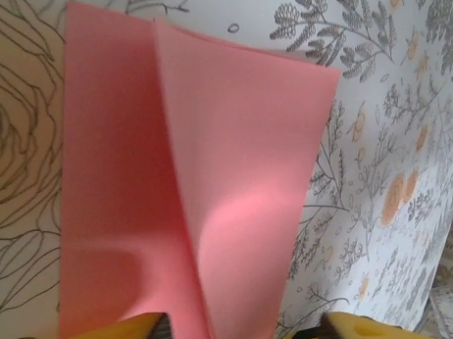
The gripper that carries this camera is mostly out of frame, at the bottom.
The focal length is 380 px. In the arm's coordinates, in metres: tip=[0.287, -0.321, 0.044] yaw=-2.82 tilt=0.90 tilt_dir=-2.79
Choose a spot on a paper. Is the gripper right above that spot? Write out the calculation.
Paper: at (200, 255)
Where the gripper would land: (169, 285)
Gap right in the image ≈ 0.013 m
Gap up in the image ≈ 0.004 m
Image right, in the arm's axes = (cos(yaw), sin(yaw)) = (cos(-2.82), sin(-2.82)) = (-0.949, -0.316)
Image up, in the arm's axes = (-sin(yaw), cos(yaw)) = (0.316, -0.949)
Move = gap right × image right + gap up × image up = 0.013 × (-0.949, -0.316) + 0.004 × (0.316, -0.949) = (-0.011, -0.008) m
Goal = tip + move = (0.287, -0.321) + (-0.011, -0.008) = (0.276, -0.329) m
Distance to move = √((-0.011)² + (-0.008)²) = 0.014 m
Lined up (within 0.02 m)? 0.014 < 0.02, so yes
